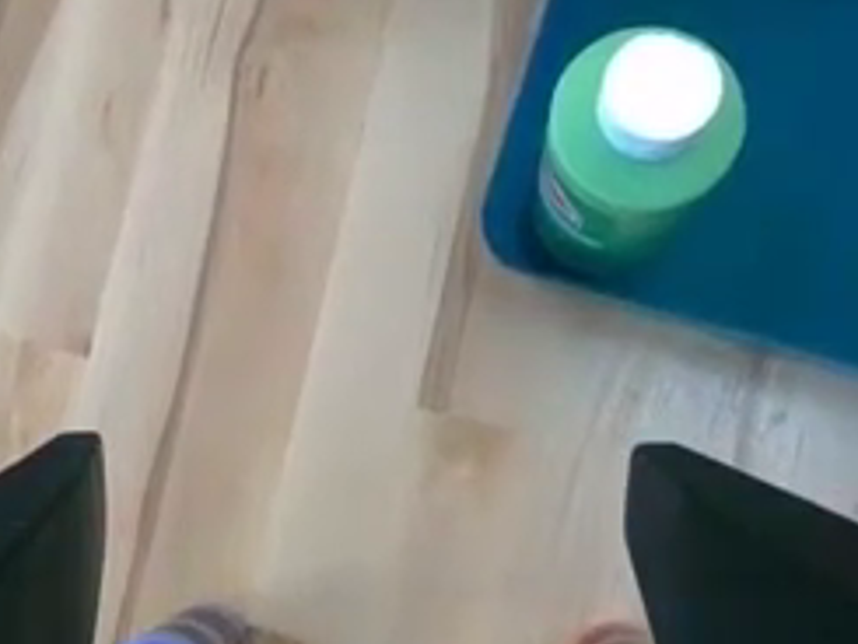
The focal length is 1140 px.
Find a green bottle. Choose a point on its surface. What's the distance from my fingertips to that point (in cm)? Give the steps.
Where the fingertips would meet: pixel (371, 485), depth: about 11.0 cm
Green bottle: pixel (649, 103), depth: about 26.8 cm
Ahead = object depth - fingertip depth = 26.8 - 11.0 = 15.8 cm
Right of the fingertips: about 8.1 cm
Down from the fingertips: about -6.2 cm
Distance = sqrt(ahead^2 + right^2 + down^2) = sqrt(15.8^2 + 8.1^2 + (-6.2)^2) = 18.8 cm
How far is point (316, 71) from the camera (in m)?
0.455
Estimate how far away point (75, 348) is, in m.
0.459
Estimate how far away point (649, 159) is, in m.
0.278
